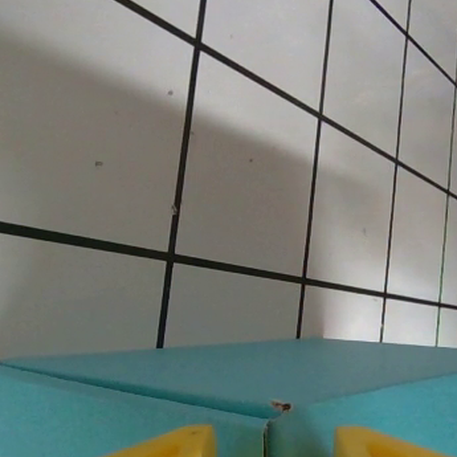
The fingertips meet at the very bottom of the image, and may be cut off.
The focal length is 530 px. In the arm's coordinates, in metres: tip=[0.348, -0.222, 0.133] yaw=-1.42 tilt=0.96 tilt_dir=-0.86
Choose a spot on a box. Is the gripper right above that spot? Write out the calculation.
Box: at (278, 396)
Going straight down, the gripper lands at: (270, 450)
Offset right in the image ≈ 0.013 m
Offset up in the image ≈ 0.006 m
Image right, in the arm's axes = (cos(yaw), sin(yaw)) = (cos(-1.42), sin(-1.42)) = (0.150, -0.989)
Image up, in the arm's axes = (-sin(yaw), cos(yaw)) = (0.989, 0.150)
Move = offset right × image right + offset up × image up = 0.013 × (0.150, -0.989) + 0.006 × (0.989, 0.150) = (0.008, -0.012) m
New position = tip + move = (0.348, -0.222) + (0.008, -0.012) = (0.356, -0.234) m
Length of the move = √(0.008² + (-0.012)²) = 0.014 m
Lined up (within 0.02 m)? 0.014 < 0.02, so yes
